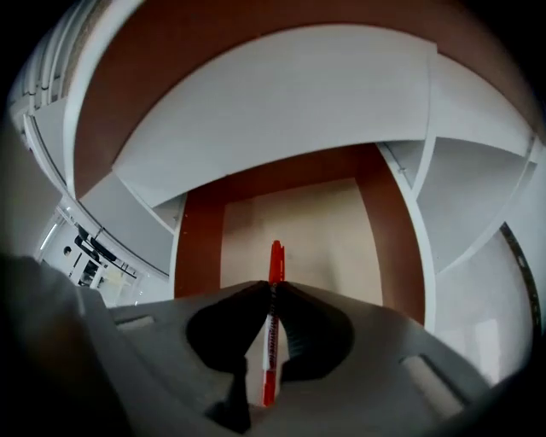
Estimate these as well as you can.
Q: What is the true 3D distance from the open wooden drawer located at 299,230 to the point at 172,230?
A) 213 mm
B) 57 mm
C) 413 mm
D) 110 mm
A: A)
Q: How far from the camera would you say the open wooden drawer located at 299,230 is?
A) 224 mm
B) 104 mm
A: A)
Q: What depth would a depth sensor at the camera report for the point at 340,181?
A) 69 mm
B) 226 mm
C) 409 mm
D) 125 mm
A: B)
